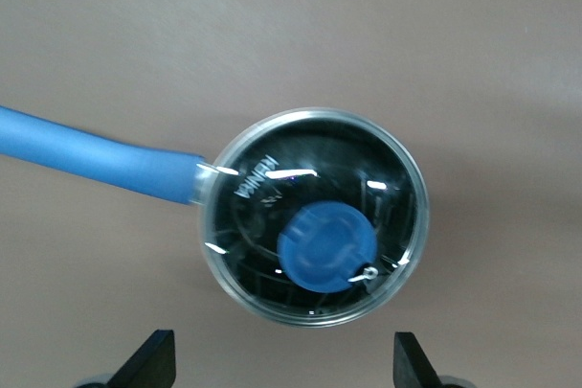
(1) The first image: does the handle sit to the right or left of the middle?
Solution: left
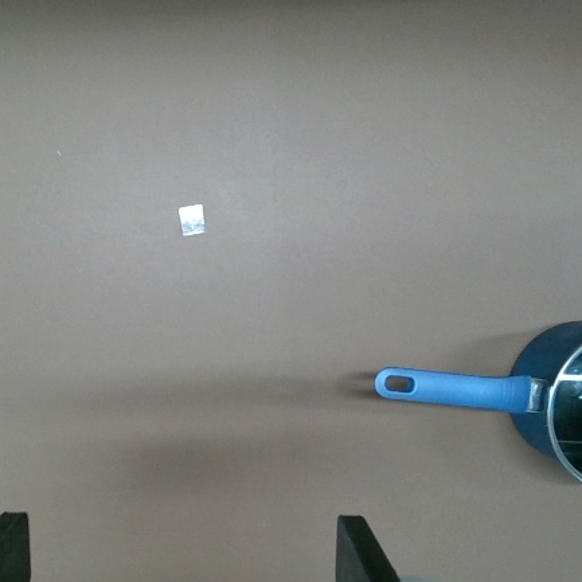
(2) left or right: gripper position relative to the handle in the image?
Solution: left
